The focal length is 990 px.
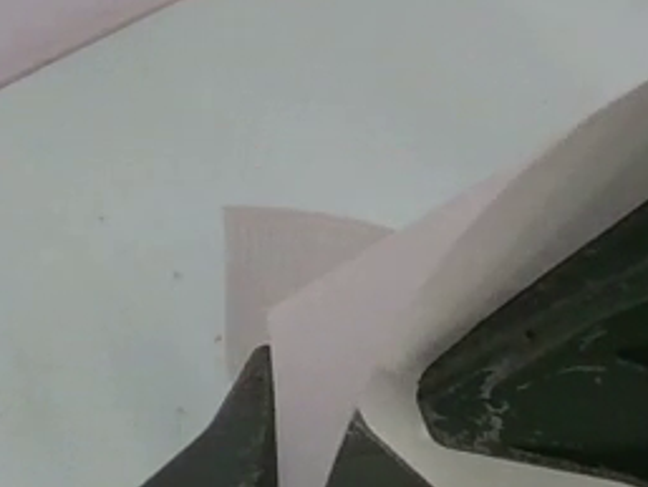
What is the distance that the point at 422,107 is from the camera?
2.111 feet

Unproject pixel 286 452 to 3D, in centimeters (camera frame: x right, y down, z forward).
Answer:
(-0.4, 2.2, 10.3)

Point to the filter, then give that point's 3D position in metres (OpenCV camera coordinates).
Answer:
(545,213), at (0.027, -0.004, 0.121)

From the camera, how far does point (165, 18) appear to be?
69.9 cm

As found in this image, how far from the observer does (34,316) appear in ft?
1.93

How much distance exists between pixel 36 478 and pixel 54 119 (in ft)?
0.81

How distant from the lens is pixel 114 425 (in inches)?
21.64

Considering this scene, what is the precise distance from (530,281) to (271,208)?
1.601ft

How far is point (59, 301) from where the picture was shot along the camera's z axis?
592 millimetres

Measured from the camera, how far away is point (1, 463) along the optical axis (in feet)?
1.78

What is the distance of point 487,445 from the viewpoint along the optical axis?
0.14 m

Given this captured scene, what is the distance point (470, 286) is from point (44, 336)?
48.6 centimetres

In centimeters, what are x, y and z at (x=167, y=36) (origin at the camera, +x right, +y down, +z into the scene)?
(-11.0, -14.5, 69.0)

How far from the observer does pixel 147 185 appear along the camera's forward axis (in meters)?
0.63
